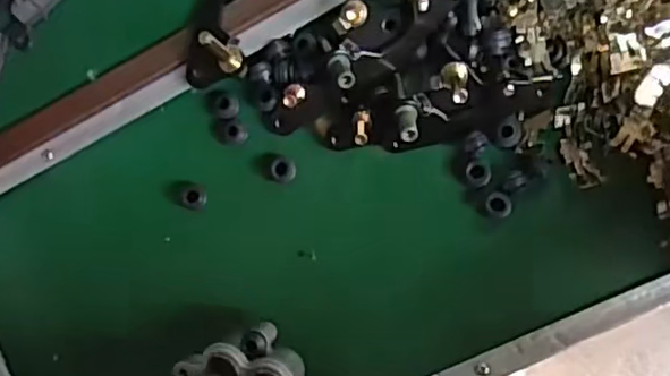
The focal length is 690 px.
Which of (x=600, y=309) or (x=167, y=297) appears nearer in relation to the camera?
(x=600, y=309)

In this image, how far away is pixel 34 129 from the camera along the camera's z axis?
0.515 m

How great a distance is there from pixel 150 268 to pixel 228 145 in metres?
0.104

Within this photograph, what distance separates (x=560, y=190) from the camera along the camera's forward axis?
1.460ft

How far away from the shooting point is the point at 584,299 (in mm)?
437

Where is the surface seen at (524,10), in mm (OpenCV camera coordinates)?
(121, -112, 453)

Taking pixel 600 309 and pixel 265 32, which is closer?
pixel 600 309

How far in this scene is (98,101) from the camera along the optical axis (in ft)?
1.654

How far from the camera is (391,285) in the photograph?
467mm

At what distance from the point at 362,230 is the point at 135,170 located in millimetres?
166

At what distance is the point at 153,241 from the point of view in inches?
19.29

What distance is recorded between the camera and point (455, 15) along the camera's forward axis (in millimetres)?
462

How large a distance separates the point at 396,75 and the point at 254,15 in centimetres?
10.7

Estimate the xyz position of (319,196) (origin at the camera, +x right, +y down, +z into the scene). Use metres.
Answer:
(-0.011, 0.007, 0.478)

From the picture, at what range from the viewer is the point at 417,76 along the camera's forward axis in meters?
0.470

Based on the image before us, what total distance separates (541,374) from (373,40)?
857 mm

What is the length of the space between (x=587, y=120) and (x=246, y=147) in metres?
0.226

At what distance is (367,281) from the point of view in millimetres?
470

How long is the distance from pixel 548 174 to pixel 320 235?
155mm

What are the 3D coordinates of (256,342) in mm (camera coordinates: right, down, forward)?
(-49, 98, 429)
